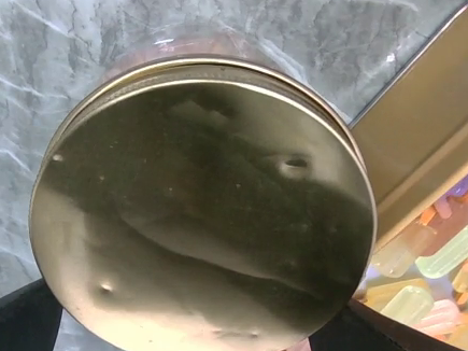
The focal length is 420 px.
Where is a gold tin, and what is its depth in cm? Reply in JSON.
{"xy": [202, 215], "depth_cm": 9.4}
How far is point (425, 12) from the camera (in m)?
0.133
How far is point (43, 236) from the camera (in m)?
0.099
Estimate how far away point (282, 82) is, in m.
0.086
